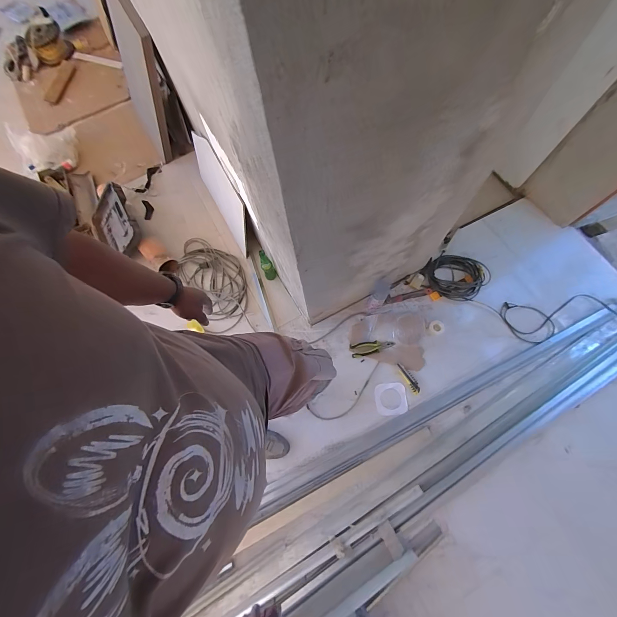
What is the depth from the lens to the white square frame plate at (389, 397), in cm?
128.9
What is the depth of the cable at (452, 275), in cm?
143.0
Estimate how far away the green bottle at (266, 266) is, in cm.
139.5
